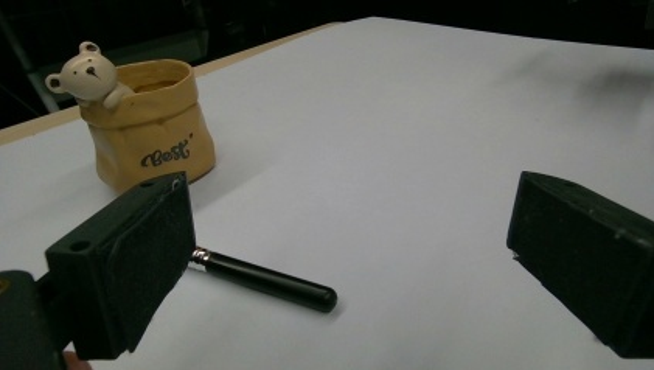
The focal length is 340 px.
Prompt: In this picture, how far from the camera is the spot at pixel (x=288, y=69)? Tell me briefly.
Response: 44.4 centimetres, roughly.

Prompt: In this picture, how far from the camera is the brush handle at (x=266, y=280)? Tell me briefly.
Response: 17.4 centimetres, roughly.

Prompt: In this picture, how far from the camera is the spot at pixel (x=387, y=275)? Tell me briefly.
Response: 18.4 centimetres, roughly.

